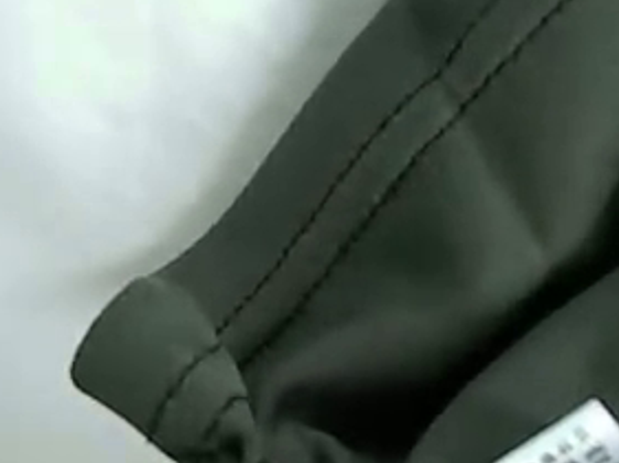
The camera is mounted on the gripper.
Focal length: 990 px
<question>What's the distance from my viewpoint to pixel (100, 93)? (in cm)</question>
<answer>15.2</answer>
<question>What's the range from the camera to pixel (80, 281)? (in cm)</question>
<answer>16.4</answer>
<question>How far off is pixel (498, 12) from whoever took this picture? (in cm)</question>
<answer>14.1</answer>
<question>what's the real distance pixel (100, 93) to pixel (84, 206)
(in cm)</question>
<answer>1.8</answer>
<question>Estimate how far from the lens pixel (84, 206) is. (in cm)</question>
<answer>15.9</answer>
<question>I'm wondering how far pixel (31, 281) is from pixel (87, 225). (in cm)</question>
<answer>1.4</answer>
<question>depth from camera for pixel (31, 281)
(in cm)</question>
<answer>16.3</answer>
